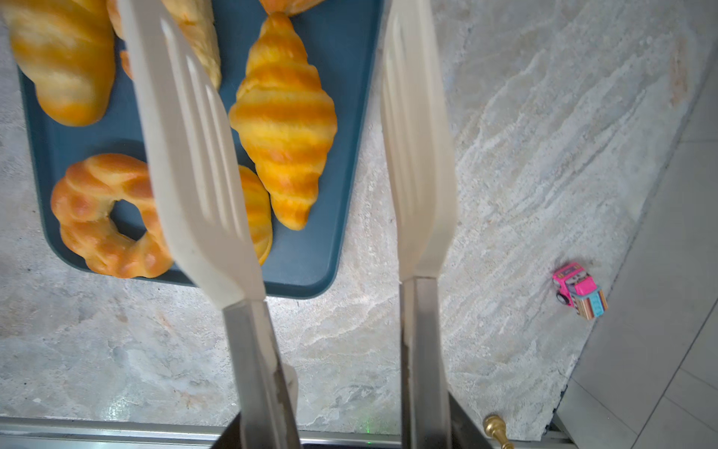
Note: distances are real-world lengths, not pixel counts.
How far is it from point (x=472, y=170) over to point (x=544, y=332)?
=> about 0.221 metres
Say the depth of point (x=394, y=351).
=> about 0.307 metres
From point (x=394, y=351), how far is point (x=278, y=296)?
=> about 0.155 metres
Quick one: depth of point (x=472, y=170)?
=> about 0.254 metres
